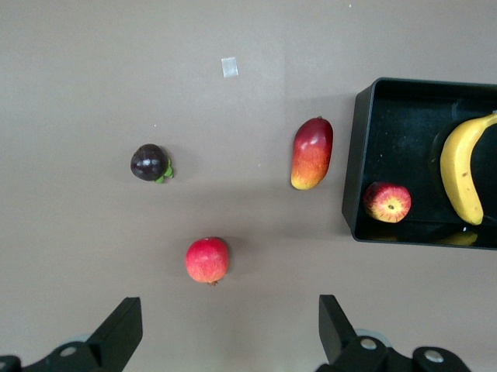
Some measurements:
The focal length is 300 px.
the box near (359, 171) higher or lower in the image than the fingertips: higher
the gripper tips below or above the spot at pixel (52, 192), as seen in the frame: below
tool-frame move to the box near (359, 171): 16.7 cm right, 6.4 cm up, 28.0 cm forward
